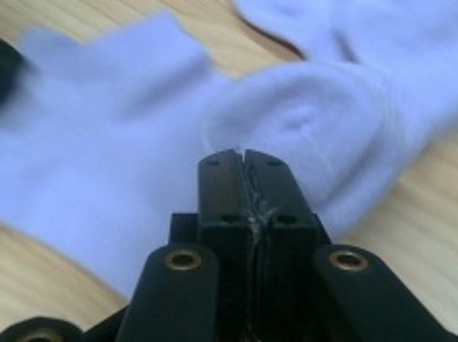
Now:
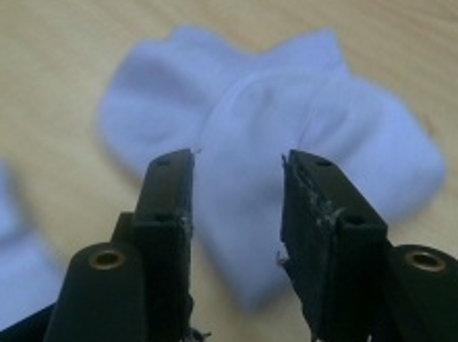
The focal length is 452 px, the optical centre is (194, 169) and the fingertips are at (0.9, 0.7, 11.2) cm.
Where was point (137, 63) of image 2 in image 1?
out of view
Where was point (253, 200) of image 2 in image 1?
[413, 44]
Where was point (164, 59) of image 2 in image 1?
out of view
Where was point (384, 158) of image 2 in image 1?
out of view
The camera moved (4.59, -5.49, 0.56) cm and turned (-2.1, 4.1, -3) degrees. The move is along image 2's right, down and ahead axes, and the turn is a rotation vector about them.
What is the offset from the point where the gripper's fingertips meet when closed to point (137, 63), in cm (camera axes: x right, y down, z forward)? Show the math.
Same point in image 1: out of view, so can't triangulate
Depth by eye ~ 17.4 cm
Right of the camera = (x - centre x) * depth / focal length = (137 - 194) * 17.4 / 452 = -2.2 cm
Down from the camera = (y - centre y) * depth / focal length = (63 - 169) * 17.4 / 452 = -4.1 cm
From the fingertips = (right, down, depth) - fingertips = (-2.2, -4.1, 17.4) - (0.9, 0.7, 11.2) = (-3.1, -4.8, 6.2) cm
Between the fingers? no
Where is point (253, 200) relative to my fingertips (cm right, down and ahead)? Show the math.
Same point in image 1: (413, 44)
Lens distortion: small
Corrected for the turn = (413, 44) rotated by (2.1, -4.1, 3) degrees = (383, 41)
Disparity in y = 41 - 200 = -159 px
Pixels from centre = 41 - 169 = -128 px
Depth = (focal length * move down - pixels from centre * move ahead) / disparity = (452 * (-5.49) - (-128) * 0.56) / (-159) = (-2481.48 - (-71.68)) / (-159) = -2409.8 / (-159) = 15.2 cm
Right of the camera = (x - centre x) * depth / focal length = (253 - 194) * 15.2 / 452 = 2.0 cm
Down from the camera = (y - centre y) * depth / focal length = (200 - 169) * 15.2 / 452 = 1.0 cm
From the fingertips = (right, down, depth) - fingertips = (2.0, 1.0, 15.2) - (0.9, 0.7, 11.2) = (1.1, 0.3, 4.0) cm
Between the fingers? no
